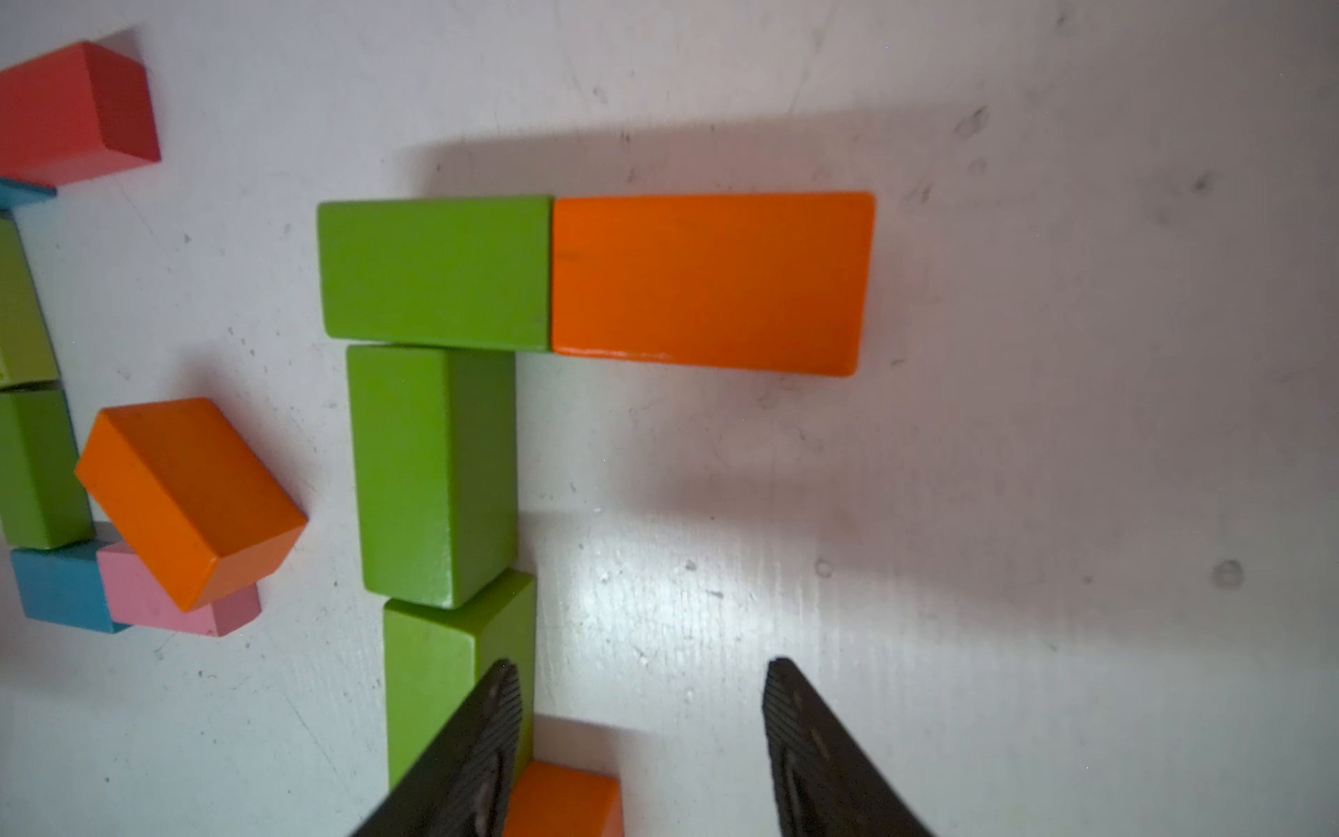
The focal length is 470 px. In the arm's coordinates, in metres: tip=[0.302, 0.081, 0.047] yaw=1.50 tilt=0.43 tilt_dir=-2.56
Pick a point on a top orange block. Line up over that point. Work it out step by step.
Top orange block: at (715, 283)
Spot straight below the gripper: (686, 594)
Offset right in the image ≈ 0.010 m
Offset up in the image ≈ 0.075 m
Image right, in the arm's axes = (cos(yaw), sin(yaw)) = (cos(1.50), sin(1.50)) = (0.071, 0.997)
Image up, in the arm's axes = (-sin(yaw), cos(yaw)) = (-0.997, 0.071)
Move = offset right × image right + offset up × image up = 0.010 × (0.071, 0.997) + 0.075 × (-0.997, 0.071) = (-0.074, 0.015) m
Goal = tip + move = (0.302, 0.081) + (-0.074, 0.015) = (0.228, 0.096) m
Distance to move = √((-0.074)² + 0.015²) = 0.076 m
Already lined up (within 0.02 m)? 0.076 ≥ 0.02, so no
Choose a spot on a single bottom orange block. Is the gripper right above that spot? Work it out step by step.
Single bottom orange block: at (565, 800)
Spot straight below the gripper: (686, 594)
Offset right in the image ≈ -0.034 m
Offset up in the image ≈ -0.062 m
Image right, in the arm's axes = (cos(yaw), sin(yaw)) = (cos(1.50), sin(1.50)) = (0.071, 0.997)
Image up, in the arm's axes = (-sin(yaw), cos(yaw)) = (-0.997, 0.071)
Move = offset right × image right + offset up × image up = -0.034 × (0.071, 0.997) + (-0.062) × (-0.997, 0.071) = (0.059, -0.038) m
Goal = tip + move = (0.302, 0.081) + (0.059, -0.038) = (0.361, 0.043) m
Distance to move = √(0.059² + (-0.038)²) = 0.070 m
Lined up (within 0.02 m)? 0.070 ≥ 0.02, so no
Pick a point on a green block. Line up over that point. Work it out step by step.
Green block: at (434, 272)
Spot straight below the gripper: (686, 594)
Offset right in the image ≈ -0.052 m
Offset up in the image ≈ 0.079 m
Image right, in the arm's axes = (cos(yaw), sin(yaw)) = (cos(1.50), sin(1.50)) = (0.071, 0.997)
Image up, in the arm's axes = (-sin(yaw), cos(yaw)) = (-0.997, 0.071)
Move = offset right × image right + offset up × image up = -0.052 × (0.071, 0.997) + 0.079 × (-0.997, 0.071) = (-0.082, -0.046) m
Goal = tip + move = (0.302, 0.081) + (-0.082, -0.046) = (0.220, 0.035) m
Distance to move = √((-0.082)² + (-0.046)²) = 0.094 m
Already lined up (within 0.02 m)? 0.094 ≥ 0.02, so no
